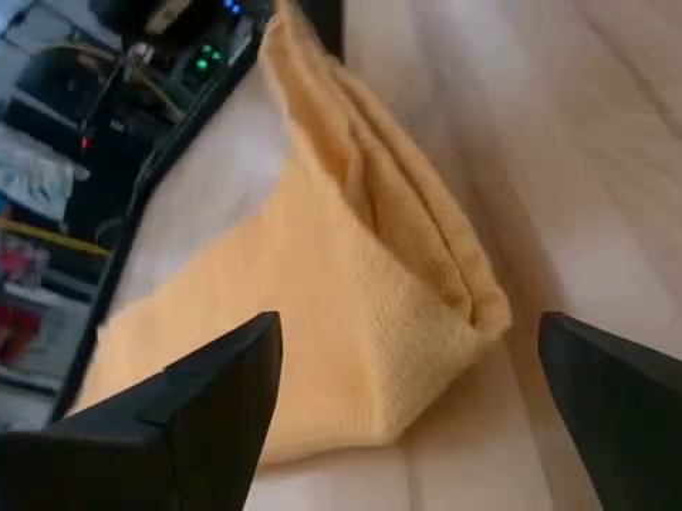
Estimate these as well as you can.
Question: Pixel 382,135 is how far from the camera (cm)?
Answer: 18.1 cm

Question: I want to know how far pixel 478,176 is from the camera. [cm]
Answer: 17.8 cm

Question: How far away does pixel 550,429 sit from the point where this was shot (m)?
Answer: 0.118 m

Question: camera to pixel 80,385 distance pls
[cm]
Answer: 57.1 cm

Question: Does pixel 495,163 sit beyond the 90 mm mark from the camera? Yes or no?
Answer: yes

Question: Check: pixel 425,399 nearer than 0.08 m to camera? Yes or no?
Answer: no

